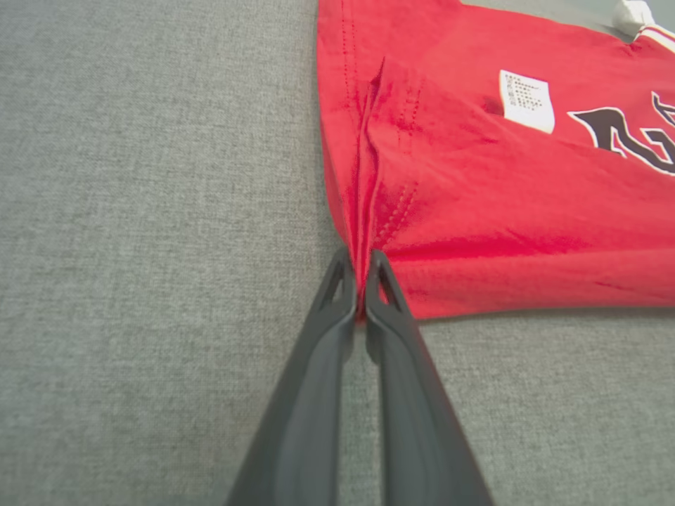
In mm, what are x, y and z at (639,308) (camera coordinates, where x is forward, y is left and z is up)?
(133, -125, -23)

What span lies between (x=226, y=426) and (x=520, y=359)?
96 mm

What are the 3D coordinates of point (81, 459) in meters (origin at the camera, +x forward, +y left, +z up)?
(0.084, 0.063, -0.051)

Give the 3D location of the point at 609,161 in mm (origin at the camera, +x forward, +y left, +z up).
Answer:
(157, -133, 45)

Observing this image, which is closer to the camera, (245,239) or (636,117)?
(245,239)

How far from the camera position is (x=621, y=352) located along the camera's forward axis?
124mm

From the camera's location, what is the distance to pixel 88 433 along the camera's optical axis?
86 mm

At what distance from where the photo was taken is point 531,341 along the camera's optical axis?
0.118m

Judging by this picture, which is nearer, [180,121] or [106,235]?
[106,235]

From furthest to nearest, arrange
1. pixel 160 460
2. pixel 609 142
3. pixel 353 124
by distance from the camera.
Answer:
pixel 609 142 > pixel 353 124 > pixel 160 460

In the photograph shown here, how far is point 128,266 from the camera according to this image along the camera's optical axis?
4.08 inches

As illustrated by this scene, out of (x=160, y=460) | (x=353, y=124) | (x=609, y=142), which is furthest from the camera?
(x=609, y=142)

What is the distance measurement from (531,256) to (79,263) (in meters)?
0.155

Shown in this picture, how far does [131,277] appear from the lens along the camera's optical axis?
102mm

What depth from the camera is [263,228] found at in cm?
11.7

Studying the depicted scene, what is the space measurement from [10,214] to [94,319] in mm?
45

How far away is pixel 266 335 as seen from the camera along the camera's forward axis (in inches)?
4.07

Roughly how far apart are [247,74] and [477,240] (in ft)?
0.394

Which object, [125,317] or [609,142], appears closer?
[125,317]

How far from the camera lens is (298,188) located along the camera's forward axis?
4.94 inches

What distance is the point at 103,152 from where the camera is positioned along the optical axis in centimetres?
11.8

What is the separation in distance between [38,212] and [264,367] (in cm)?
8.5

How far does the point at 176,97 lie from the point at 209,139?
1.02 inches
